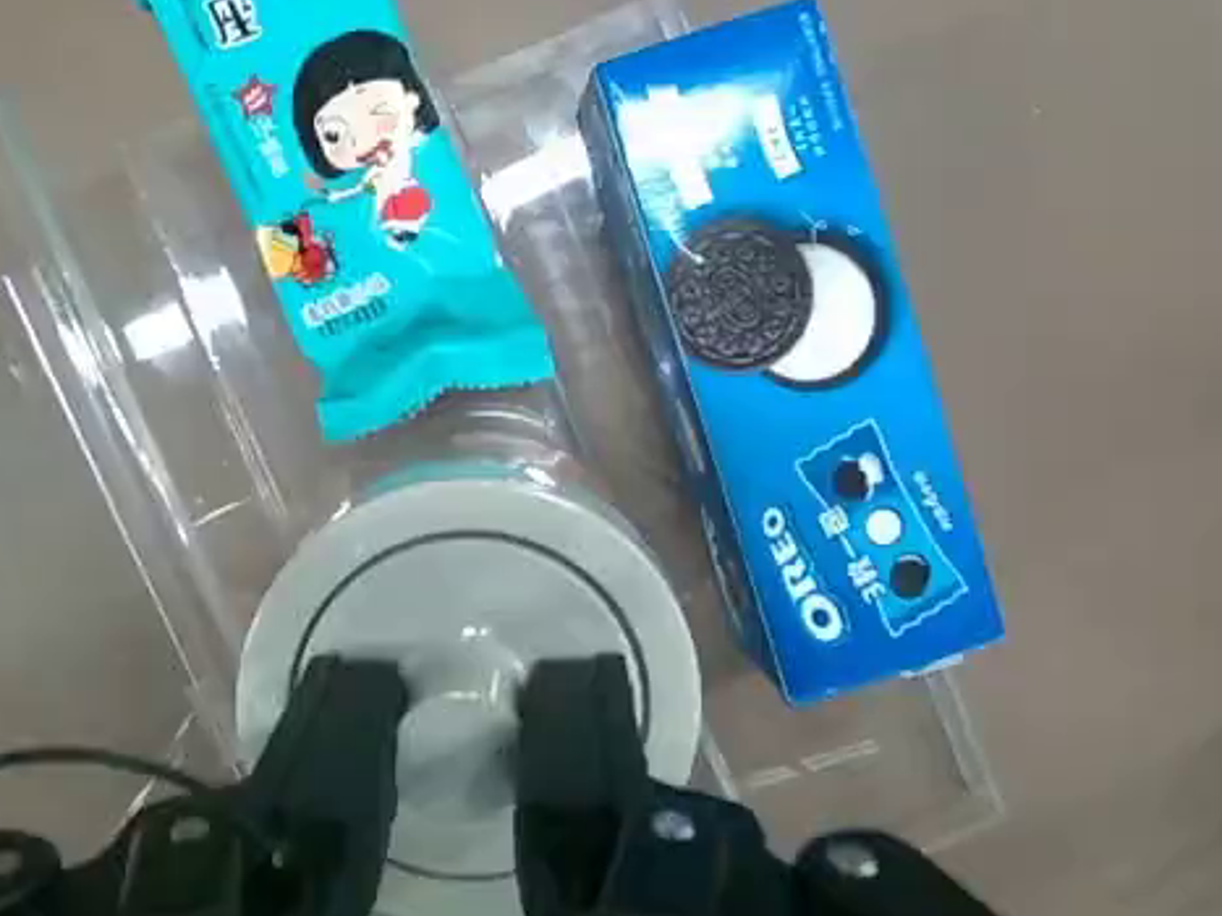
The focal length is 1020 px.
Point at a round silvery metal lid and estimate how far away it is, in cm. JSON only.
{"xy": [461, 579], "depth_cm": 16.5}
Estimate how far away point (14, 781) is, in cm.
33.8
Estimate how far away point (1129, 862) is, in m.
0.361
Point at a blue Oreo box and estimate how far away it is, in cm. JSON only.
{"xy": [752, 244], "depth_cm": 26.0}
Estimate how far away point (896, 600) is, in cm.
26.5
